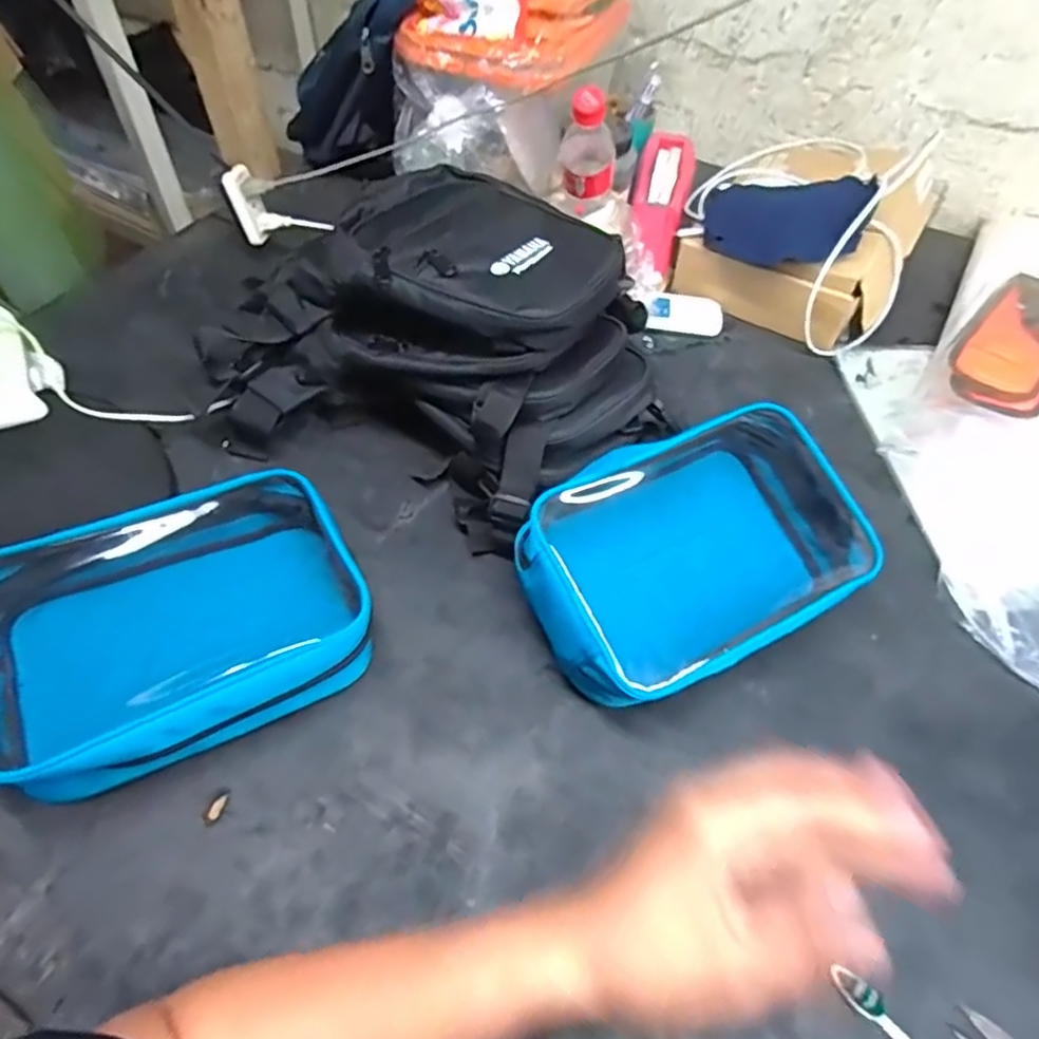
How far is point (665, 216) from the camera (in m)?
0.783
